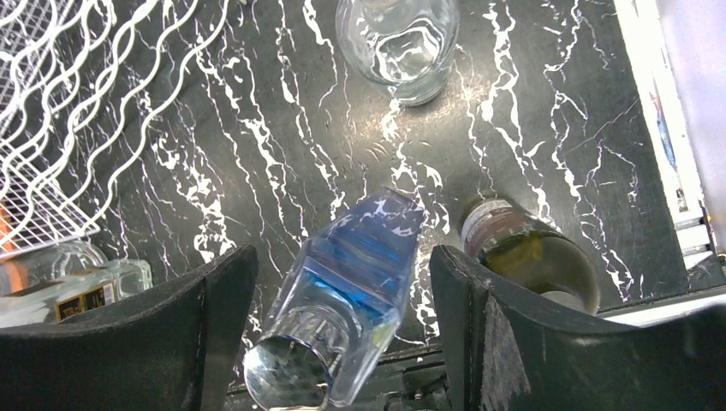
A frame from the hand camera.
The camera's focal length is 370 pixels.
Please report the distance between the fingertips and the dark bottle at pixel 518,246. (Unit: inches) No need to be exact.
5 inches

